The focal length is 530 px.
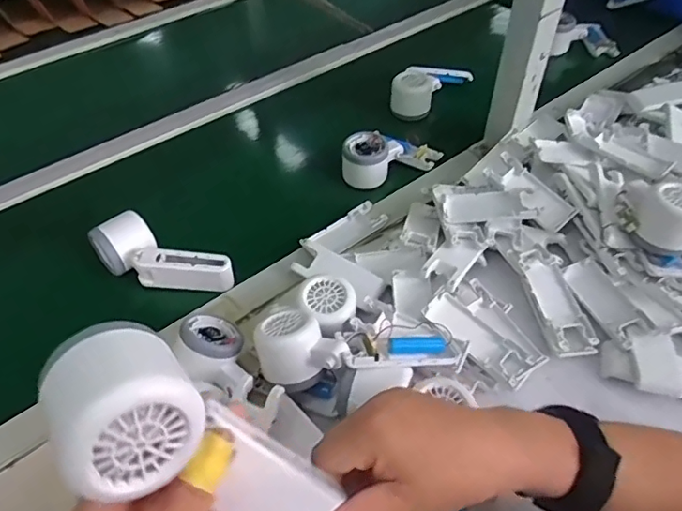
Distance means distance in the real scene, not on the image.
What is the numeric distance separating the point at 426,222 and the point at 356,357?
0.738 feet

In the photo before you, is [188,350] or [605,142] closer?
[188,350]

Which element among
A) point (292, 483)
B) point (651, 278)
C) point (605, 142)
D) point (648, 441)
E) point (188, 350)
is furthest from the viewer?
point (605, 142)

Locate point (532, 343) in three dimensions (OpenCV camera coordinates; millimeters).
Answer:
(178, 82, 505)

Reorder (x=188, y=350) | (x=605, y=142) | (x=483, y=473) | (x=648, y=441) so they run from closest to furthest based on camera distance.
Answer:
(x=483, y=473), (x=648, y=441), (x=188, y=350), (x=605, y=142)

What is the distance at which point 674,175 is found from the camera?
1.928ft

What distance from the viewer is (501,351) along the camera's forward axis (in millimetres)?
497

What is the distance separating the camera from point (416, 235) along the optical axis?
0.566 meters

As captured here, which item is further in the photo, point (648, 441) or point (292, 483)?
point (648, 441)

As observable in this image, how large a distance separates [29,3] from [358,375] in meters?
0.945

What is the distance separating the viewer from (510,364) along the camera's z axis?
0.490 metres

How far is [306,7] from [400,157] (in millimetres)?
534

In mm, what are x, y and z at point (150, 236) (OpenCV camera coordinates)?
(-211, -21, 578)

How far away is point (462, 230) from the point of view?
1.901 feet

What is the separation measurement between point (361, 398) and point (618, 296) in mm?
283

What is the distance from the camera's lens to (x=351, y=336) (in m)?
0.468

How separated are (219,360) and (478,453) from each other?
24.5 centimetres

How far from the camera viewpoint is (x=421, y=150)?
707 mm

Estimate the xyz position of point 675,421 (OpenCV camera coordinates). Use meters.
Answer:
(0.289, 0.143, 0.473)

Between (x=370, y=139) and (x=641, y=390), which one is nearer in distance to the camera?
(x=641, y=390)

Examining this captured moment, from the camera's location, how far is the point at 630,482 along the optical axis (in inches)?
13.25

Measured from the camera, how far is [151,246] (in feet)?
1.893

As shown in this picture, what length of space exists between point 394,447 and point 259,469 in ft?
0.260
